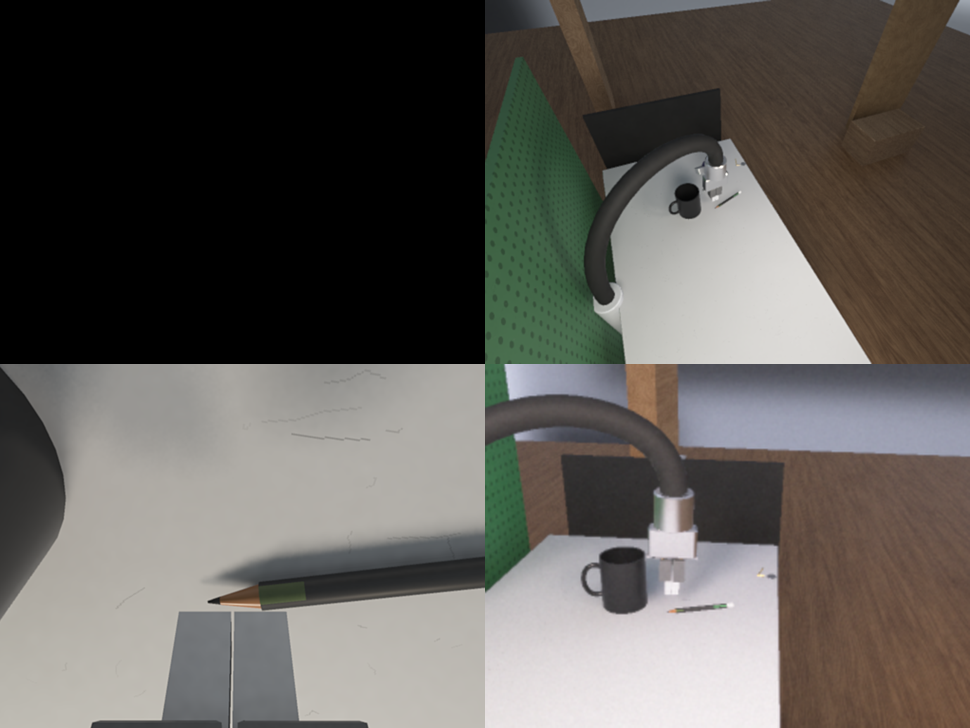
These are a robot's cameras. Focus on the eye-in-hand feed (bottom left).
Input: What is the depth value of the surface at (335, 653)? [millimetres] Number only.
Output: 161
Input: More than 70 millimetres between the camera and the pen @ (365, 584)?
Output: yes
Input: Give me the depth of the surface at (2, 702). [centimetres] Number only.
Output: 18.7
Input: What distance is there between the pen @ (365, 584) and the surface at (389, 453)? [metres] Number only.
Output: 0.040
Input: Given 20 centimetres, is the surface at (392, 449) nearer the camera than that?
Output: yes
